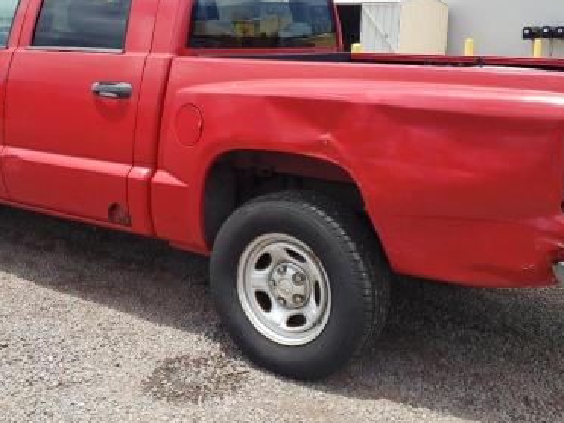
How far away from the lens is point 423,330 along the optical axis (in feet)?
12.9

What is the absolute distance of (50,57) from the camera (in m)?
3.95

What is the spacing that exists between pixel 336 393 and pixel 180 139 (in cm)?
132

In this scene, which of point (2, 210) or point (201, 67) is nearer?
point (201, 67)

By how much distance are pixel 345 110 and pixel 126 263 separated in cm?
227

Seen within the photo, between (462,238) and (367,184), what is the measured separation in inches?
16.3

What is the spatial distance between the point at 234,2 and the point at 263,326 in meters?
1.74

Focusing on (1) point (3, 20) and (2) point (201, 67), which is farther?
(1) point (3, 20)

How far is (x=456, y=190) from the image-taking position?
281 centimetres

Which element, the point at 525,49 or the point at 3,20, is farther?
the point at 525,49

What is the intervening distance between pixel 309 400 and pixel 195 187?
107 cm

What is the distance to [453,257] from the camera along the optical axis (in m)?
2.93

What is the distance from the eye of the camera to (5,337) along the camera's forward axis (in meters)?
3.64

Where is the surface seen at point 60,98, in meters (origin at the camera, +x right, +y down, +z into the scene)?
(-1.16, -0.59, 3.89)

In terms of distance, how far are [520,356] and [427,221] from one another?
1.13 meters

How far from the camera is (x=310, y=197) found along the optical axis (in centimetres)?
328

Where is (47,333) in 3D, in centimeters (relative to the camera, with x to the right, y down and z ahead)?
(-114, 60, 370)

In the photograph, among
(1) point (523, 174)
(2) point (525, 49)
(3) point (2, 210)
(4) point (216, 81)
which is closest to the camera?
(1) point (523, 174)

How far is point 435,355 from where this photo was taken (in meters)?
3.64

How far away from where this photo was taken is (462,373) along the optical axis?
3475 mm

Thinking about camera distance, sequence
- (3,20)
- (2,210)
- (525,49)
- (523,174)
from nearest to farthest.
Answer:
(523,174), (3,20), (2,210), (525,49)

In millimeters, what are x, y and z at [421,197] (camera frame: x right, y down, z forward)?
(527, -56, 2885)

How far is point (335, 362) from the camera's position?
3.20 metres
